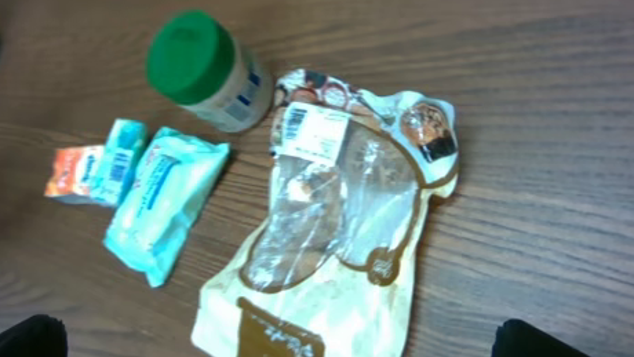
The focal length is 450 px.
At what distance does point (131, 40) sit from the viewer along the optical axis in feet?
1.553

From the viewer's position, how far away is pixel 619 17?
11.00 inches

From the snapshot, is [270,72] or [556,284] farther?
[270,72]

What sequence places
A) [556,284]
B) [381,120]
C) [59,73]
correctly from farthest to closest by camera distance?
[59,73] → [381,120] → [556,284]

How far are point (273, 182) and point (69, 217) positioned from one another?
9.94 inches

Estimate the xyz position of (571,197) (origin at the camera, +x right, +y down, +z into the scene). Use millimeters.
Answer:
(143, 11, 263)

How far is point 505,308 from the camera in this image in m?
0.262

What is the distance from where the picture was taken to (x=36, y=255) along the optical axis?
44.3cm

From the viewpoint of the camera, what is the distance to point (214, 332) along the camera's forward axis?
326 mm

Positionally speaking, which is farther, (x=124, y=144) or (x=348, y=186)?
(x=124, y=144)

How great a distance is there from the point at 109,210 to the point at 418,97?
0.304m

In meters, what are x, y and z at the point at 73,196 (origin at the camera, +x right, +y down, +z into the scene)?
(-0.231, 0.017, 0.407)

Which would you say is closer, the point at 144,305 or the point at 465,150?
the point at 465,150

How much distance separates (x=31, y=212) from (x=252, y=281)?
32.5 cm

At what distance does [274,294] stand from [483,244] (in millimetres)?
131

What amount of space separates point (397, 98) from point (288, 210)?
0.334ft

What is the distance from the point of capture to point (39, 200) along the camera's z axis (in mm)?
466

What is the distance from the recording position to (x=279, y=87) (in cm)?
33.6

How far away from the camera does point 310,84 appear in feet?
1.044

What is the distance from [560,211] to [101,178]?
1.094 feet

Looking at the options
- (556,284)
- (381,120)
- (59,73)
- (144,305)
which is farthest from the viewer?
(59,73)

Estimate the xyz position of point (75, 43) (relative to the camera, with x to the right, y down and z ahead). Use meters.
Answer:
(-0.295, -0.165, 0.521)

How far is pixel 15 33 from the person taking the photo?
59.1 centimetres
